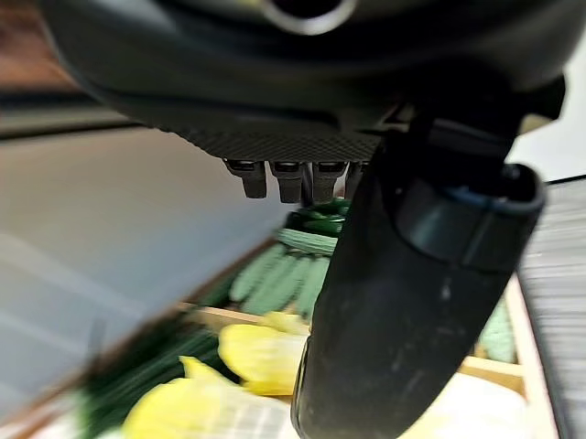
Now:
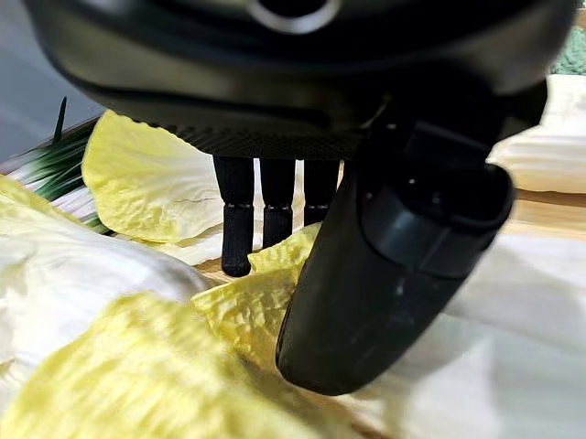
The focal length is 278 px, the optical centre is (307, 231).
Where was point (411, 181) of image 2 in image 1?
on the gripper
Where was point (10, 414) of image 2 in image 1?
out of view
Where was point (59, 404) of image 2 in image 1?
out of view
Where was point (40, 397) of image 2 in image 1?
out of view
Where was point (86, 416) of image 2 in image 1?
out of view
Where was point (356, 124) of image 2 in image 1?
on the gripper
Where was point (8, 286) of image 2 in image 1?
out of view
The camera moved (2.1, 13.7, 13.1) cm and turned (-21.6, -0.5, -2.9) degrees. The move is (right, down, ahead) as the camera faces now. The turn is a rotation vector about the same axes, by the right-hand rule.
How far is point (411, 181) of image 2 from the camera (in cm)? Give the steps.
In image 1: it moves with the camera, so can't triangulate
Depth by eye ≈ 5.1 cm
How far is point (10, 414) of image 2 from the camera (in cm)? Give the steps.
In image 1: out of view, so can't triangulate
Depth by eye ≈ 6.0 cm
